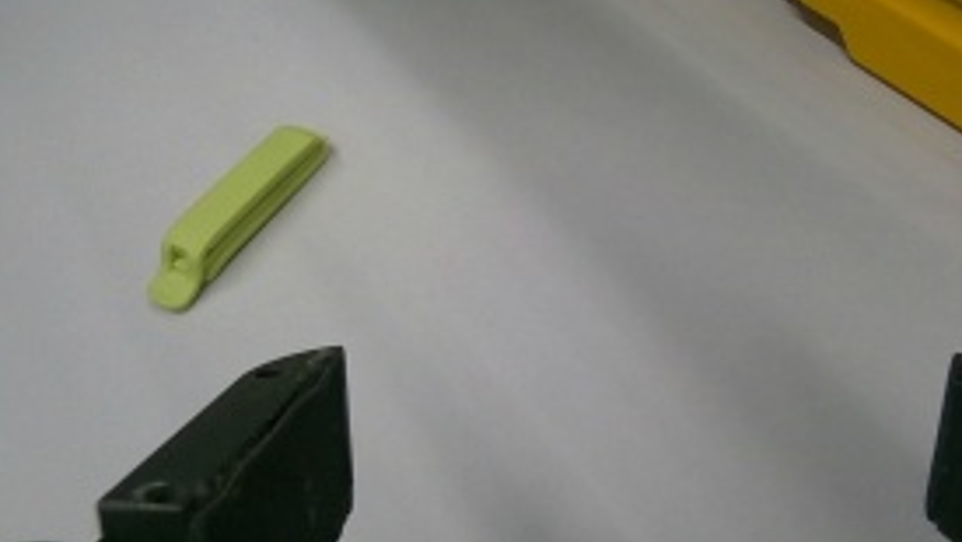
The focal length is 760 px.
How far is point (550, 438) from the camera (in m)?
0.172
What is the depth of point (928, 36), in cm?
21.7
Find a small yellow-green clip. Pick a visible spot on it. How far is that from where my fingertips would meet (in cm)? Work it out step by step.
Where the fingertips would meet: at (625, 376), depth: about 11.2 cm
Small yellow-green clip: at (264, 180), depth: about 21.1 cm
Forward = object depth - fingertip depth = 21.1 - 11.2 = 9.9 cm
Right of the fingertips: about -9.2 cm
Down from the fingertips: about -4.9 cm
Straight-line distance = sqrt(forward^2 + right^2 + down^2) = sqrt(9.9^2 + (-9.2)^2 + (-4.9)^2) = 14.4 cm
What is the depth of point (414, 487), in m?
0.167
